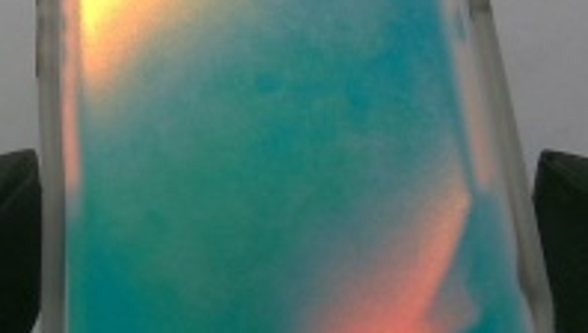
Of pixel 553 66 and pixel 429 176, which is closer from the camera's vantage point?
pixel 429 176

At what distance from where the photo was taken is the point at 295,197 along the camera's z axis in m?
0.09

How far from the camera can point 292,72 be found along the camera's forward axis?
0.09 meters

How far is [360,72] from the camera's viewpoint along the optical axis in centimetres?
9.4

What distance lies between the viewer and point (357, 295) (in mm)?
86

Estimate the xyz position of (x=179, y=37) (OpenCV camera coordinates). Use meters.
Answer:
(-0.017, -0.019, 0.093)

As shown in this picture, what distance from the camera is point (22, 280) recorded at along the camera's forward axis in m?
0.08

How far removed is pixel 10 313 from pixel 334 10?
6.2 centimetres

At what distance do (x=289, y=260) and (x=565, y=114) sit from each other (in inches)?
5.58

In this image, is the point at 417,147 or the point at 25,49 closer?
the point at 417,147

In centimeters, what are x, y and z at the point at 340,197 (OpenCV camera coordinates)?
(0.6, 0.4, 8.9)

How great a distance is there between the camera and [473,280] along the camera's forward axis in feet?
0.29

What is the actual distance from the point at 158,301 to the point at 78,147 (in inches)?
0.95

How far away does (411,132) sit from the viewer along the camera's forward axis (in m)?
0.09

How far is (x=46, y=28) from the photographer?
92mm

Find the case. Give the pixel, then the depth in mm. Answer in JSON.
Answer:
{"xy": [262, 206], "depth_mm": 88}

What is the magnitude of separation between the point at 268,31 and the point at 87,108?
29 mm

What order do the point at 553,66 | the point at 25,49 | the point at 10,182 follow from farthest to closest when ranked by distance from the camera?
the point at 25,49 > the point at 553,66 > the point at 10,182
